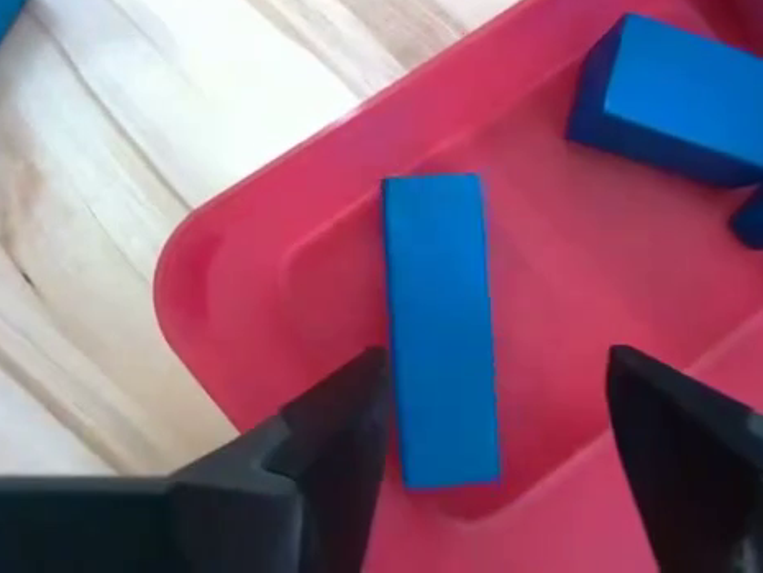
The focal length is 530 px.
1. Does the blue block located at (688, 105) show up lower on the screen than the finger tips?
no
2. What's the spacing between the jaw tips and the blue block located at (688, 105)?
9.5 centimetres
